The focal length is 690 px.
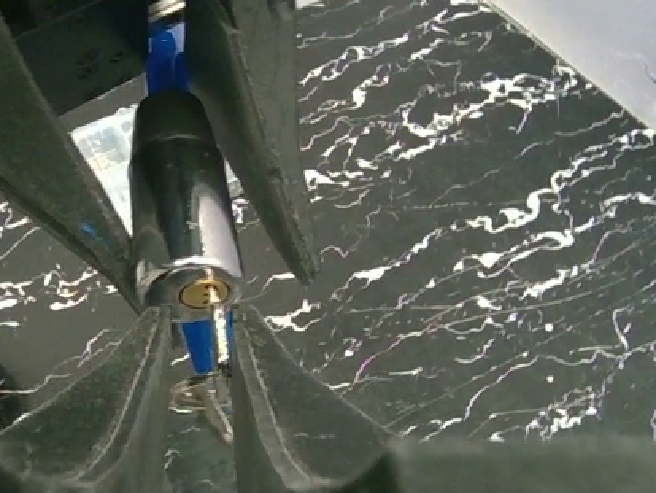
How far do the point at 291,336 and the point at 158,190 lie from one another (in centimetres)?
45.8

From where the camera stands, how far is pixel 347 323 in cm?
61.7

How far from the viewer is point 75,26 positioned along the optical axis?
6.27 inches

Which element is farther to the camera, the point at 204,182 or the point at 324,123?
the point at 324,123

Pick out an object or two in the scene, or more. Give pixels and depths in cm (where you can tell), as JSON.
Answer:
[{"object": "small key ring", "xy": [200, 398]}, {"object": "lock cylinder", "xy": [181, 207], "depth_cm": 15.3}]

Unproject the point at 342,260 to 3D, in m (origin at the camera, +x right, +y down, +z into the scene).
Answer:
(0.010, 0.012, 0.656)

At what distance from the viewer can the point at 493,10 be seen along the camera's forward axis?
2.939ft

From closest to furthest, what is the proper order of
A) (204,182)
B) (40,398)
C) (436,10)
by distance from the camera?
1. (204,182)
2. (40,398)
3. (436,10)

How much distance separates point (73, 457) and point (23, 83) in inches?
3.39

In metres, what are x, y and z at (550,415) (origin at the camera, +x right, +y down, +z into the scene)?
(0.171, 0.133, 0.583)

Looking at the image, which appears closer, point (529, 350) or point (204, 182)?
point (204, 182)

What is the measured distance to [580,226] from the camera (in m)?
0.699

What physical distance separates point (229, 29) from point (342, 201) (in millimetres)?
549

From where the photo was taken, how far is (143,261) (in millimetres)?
149

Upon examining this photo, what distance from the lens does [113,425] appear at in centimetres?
8.5

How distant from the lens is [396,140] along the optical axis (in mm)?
752

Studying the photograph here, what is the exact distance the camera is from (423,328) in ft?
2.035

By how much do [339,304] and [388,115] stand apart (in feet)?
0.825
